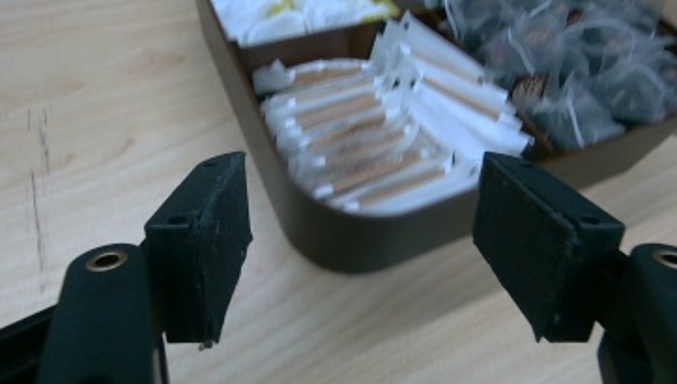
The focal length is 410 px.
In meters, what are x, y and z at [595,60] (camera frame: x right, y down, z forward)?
(0.140, -0.071, 0.220)

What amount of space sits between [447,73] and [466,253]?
97 mm

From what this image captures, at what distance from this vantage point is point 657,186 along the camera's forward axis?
25.7 cm

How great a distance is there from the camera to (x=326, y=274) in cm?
20.6

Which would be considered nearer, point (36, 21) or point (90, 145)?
point (90, 145)

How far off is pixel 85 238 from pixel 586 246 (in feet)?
0.717

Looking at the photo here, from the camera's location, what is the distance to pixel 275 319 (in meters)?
0.191

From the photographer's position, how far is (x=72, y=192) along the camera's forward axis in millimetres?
218

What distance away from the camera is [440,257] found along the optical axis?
0.217 m

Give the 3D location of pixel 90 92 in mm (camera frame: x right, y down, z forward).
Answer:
(-160, -64, 257)

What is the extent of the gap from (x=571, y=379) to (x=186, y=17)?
1.101 feet

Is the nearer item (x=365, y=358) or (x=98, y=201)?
(x=365, y=358)

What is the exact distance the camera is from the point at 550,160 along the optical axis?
0.181 metres

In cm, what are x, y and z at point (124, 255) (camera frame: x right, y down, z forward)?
(-3.8, 1.1, 7.1)

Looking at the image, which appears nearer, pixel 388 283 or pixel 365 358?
pixel 365 358

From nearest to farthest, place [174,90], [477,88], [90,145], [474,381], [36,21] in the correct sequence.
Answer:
[474,381]
[477,88]
[90,145]
[174,90]
[36,21]

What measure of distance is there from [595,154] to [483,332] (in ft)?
0.335

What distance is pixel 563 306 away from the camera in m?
0.076

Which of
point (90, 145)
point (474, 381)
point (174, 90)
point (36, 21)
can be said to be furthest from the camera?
point (36, 21)

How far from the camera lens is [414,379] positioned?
0.600 feet

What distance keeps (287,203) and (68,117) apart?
0.165 metres

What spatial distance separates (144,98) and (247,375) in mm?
183

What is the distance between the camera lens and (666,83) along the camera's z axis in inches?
8.57
